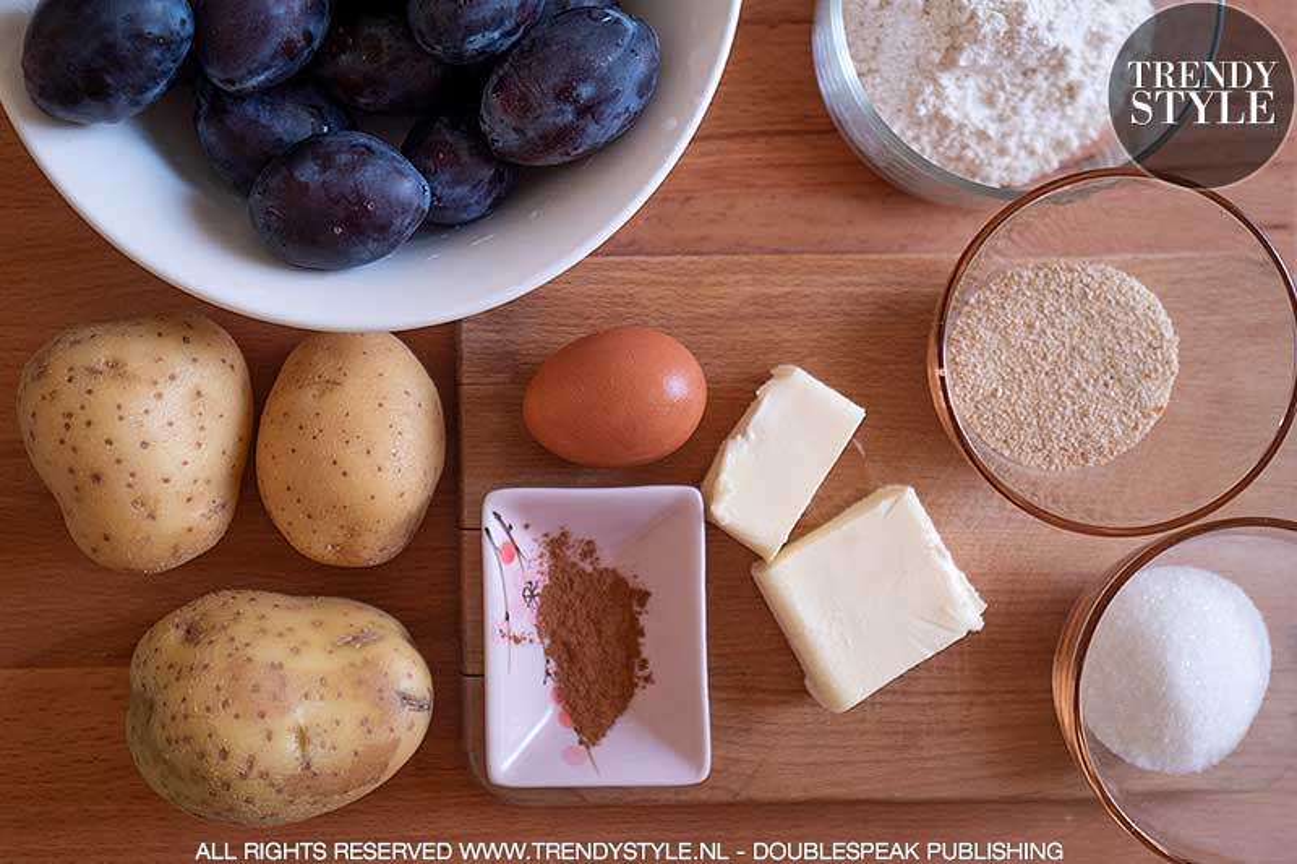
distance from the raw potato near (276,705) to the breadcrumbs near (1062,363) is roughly 272 mm
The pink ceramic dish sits 603 mm from the camera.
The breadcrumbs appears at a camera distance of 610 mm.
